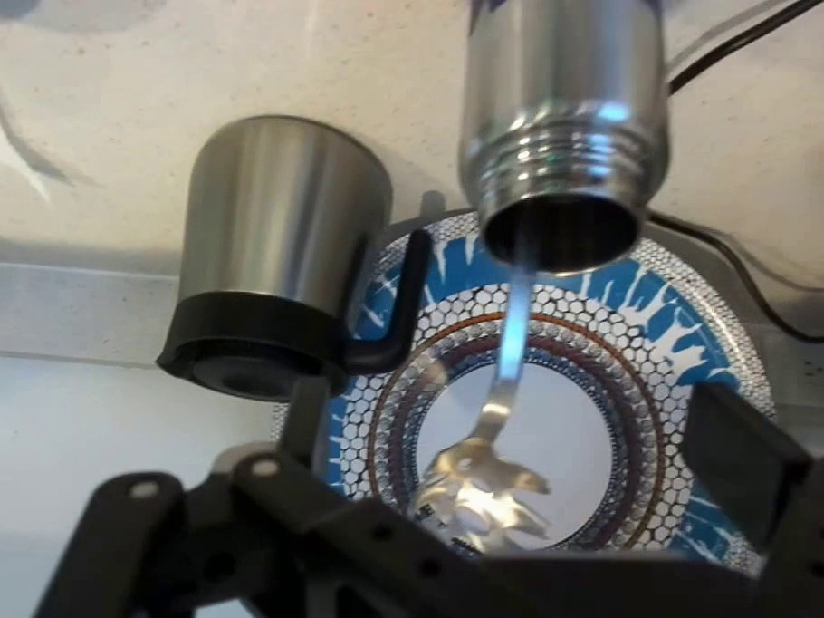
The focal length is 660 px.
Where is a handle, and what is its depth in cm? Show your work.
Location: (374, 356)
Opposite edges: (362, 374), (428, 262)
Apparent size = √((428 - 362)² + (374 - 262)²) = 130 px
Physical size ≈ 10.0 cm
Distance = focal length × physical size / apparent size = 660 × 10.0 / 130 = 50.8 cm
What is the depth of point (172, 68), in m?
0.450
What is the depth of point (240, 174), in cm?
47.6
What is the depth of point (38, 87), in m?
0.479
